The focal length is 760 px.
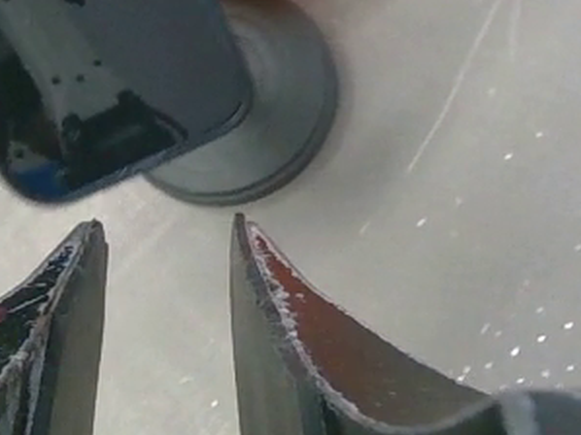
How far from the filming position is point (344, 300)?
345 millimetres

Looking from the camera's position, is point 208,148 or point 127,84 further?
point 208,148

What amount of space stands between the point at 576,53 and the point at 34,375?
33.0 centimetres

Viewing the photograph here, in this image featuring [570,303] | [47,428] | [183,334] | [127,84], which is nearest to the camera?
[47,428]

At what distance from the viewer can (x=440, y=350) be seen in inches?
13.14

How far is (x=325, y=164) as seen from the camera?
0.361 m

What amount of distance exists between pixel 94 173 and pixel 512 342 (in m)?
0.193

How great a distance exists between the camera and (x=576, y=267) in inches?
13.16

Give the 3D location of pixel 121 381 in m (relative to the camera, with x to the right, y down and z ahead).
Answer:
(-0.078, 0.075, 0.352)

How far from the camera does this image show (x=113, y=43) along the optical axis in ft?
0.644

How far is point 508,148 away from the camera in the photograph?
1.149ft

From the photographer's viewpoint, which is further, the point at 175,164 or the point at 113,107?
the point at 175,164

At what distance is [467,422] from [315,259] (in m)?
0.308

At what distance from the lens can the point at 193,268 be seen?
1.179 feet

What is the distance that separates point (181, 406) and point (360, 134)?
0.485ft

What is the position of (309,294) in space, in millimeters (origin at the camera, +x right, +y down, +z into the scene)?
(2, 10, 109)

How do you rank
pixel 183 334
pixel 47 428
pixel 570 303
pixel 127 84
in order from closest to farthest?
pixel 47 428 → pixel 127 84 → pixel 570 303 → pixel 183 334

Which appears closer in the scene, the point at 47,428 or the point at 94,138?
the point at 47,428

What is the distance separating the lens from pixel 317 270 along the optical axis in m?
0.349

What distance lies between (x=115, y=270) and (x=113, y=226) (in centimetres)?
2.2

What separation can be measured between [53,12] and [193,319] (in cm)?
19.6

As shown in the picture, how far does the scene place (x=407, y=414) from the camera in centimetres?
6.8

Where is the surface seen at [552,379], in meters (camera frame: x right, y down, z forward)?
(0.103, 0.063, 0.326)
